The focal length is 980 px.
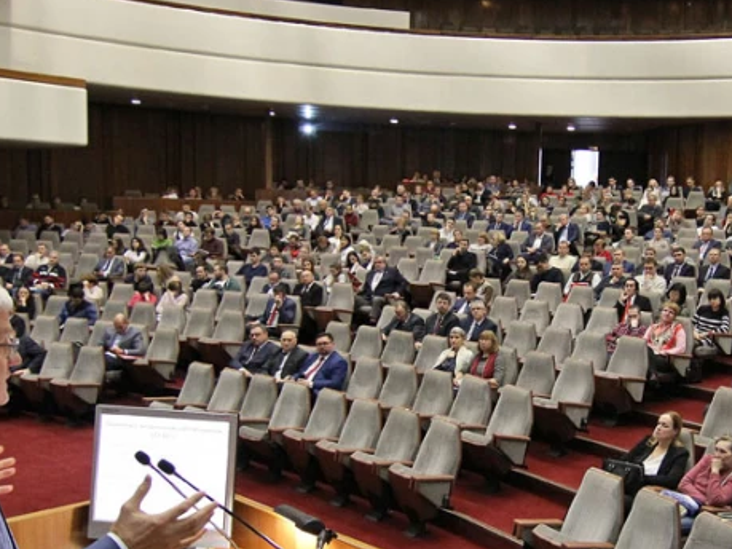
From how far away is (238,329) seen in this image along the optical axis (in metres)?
8.29

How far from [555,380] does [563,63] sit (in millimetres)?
11077

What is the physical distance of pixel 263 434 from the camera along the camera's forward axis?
634 centimetres

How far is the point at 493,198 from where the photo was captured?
14443 mm

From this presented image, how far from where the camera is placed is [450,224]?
1172cm

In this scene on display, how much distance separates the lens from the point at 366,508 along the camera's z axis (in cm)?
585

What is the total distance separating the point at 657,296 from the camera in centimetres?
777

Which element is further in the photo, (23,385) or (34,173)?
(34,173)

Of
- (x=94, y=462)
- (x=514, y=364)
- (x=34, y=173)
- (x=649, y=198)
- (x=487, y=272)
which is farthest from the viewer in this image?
(x=34, y=173)

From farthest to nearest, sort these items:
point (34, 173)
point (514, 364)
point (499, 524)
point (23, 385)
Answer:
point (34, 173) → point (23, 385) → point (514, 364) → point (499, 524)

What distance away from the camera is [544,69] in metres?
16.4

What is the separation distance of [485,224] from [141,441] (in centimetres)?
988

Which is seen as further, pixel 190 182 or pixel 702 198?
pixel 190 182

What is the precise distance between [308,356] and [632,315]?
2.30 metres

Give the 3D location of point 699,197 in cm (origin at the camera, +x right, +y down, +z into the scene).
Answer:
(464, -108, 1330)

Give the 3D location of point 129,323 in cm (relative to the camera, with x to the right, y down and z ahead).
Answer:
(-199, 43, 878)

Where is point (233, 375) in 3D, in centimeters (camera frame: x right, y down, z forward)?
(-87, 69, 677)

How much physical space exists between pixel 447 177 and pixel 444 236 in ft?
25.9

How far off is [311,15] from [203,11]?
96.5 inches

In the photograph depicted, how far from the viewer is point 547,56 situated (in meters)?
16.4

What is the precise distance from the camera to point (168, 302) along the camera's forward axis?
899 centimetres

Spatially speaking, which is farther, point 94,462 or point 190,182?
point 190,182

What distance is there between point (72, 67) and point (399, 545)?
1026cm
